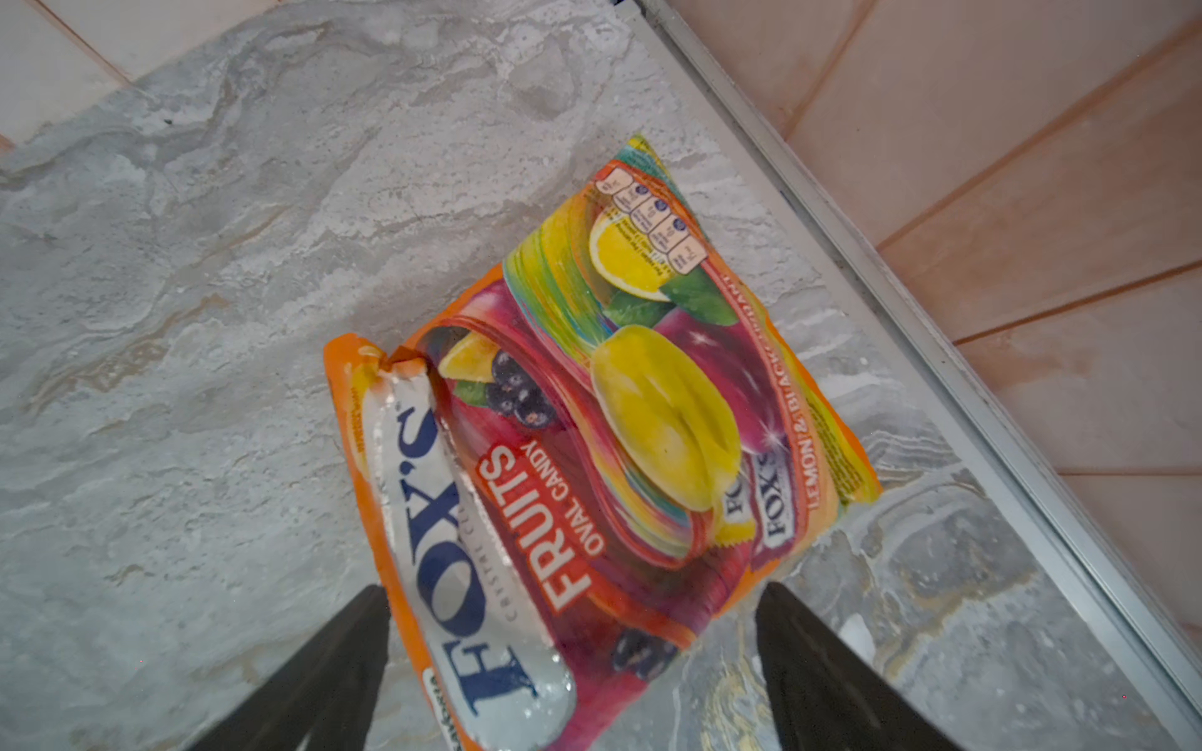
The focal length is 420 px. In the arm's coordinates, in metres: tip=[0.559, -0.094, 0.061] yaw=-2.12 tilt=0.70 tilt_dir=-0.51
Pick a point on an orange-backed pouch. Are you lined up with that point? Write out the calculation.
Orange-backed pouch: pixel (598, 444)
Spot straight below the gripper: (580, 599)
Error right in the image ≈ 0.005 m
Error up in the image ≈ 0.036 m
Image right, in the arm's axes = (cos(yaw), sin(yaw)) = (cos(-2.12), sin(-2.12)) = (-0.522, -0.853)
Image up, in the arm's axes = (-sin(yaw), cos(yaw)) = (0.853, -0.522)
Move = error right × image right + error up × image up = 0.005 × (-0.522, -0.853) + 0.036 × (0.853, -0.522) = (0.028, -0.023) m
Target = tip + move = (0.559, -0.094) + (0.028, -0.023) = (0.587, -0.117) m
Length of the move = √(0.028² + (-0.023)²) = 0.036 m
Lined up (within 0.02 m)? 0.036 ≥ 0.02, so no
